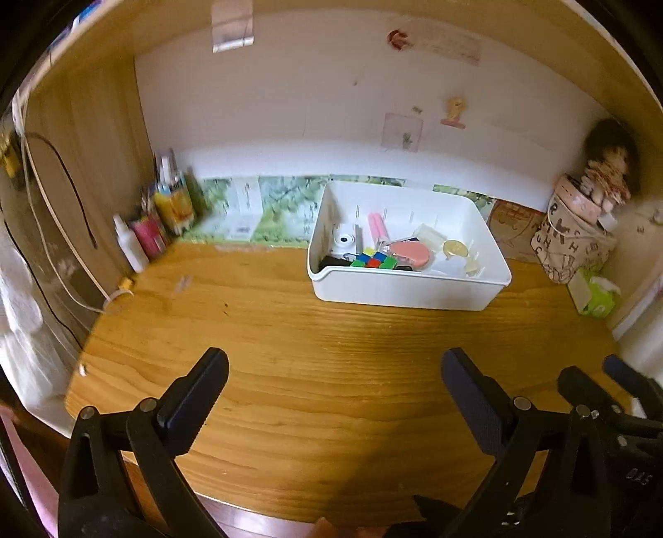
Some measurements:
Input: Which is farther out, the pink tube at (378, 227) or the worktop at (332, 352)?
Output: The pink tube is the more distant one.
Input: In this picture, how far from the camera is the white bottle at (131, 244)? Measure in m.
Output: Maybe 0.388 meters.
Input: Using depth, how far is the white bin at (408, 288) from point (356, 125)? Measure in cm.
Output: 29.8 centimeters
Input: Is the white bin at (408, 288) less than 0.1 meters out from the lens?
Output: no
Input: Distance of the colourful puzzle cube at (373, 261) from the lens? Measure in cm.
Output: 37.6 centimeters or so.
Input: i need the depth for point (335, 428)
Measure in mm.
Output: That's 264 millimeters.
